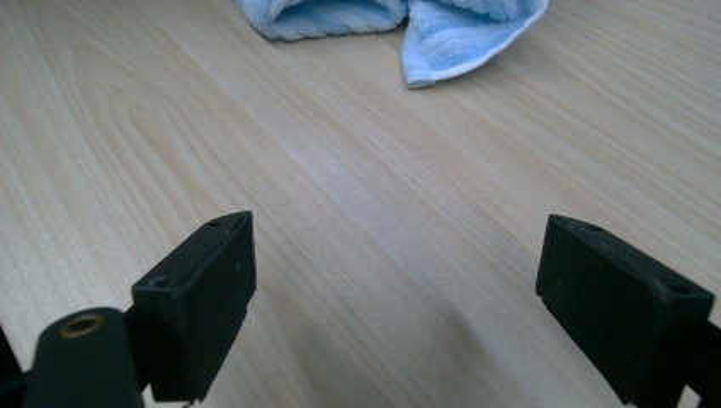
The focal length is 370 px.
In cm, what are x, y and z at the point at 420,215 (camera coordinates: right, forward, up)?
(2.4, 14.5, -0.4)

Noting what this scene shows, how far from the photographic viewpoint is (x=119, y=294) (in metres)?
0.122

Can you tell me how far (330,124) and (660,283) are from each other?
0.129 metres

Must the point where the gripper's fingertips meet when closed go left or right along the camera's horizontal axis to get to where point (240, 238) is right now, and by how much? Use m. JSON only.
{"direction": "left", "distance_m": 0.037}

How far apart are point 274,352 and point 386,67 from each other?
140 millimetres

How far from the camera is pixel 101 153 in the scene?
14.8cm

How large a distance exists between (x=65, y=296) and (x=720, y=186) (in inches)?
10.30

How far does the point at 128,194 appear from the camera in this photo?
0.140 m

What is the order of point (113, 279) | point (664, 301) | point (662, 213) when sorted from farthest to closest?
point (662, 213) > point (113, 279) > point (664, 301)

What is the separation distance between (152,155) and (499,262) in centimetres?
14.3

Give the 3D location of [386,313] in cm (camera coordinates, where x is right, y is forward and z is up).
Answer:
(0.9, 12.5, -3.7)

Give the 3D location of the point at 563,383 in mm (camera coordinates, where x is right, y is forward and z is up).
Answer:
(65, 117, -58)

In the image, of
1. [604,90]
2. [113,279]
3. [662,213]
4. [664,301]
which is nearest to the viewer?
[664,301]

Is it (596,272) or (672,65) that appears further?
(672,65)

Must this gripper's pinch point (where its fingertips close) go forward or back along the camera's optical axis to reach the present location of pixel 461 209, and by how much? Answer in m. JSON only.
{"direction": "forward", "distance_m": 0.035}

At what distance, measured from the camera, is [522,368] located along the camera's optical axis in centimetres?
11.9

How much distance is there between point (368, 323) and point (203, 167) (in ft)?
0.292

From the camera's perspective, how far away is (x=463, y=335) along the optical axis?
0.123 metres

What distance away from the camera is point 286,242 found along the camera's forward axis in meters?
0.135

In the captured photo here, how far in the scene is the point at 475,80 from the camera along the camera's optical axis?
18.5 centimetres

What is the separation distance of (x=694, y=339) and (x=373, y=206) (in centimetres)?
10.0

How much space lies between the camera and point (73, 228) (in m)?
0.132

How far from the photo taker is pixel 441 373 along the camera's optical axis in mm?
117

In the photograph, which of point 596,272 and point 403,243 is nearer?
point 596,272

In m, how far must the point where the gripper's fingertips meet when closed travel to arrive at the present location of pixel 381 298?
0.030

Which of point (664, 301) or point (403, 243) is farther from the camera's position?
point (403, 243)

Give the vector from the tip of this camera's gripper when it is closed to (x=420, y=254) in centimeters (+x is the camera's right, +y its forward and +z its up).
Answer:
(1.4, 2.4, -1.2)
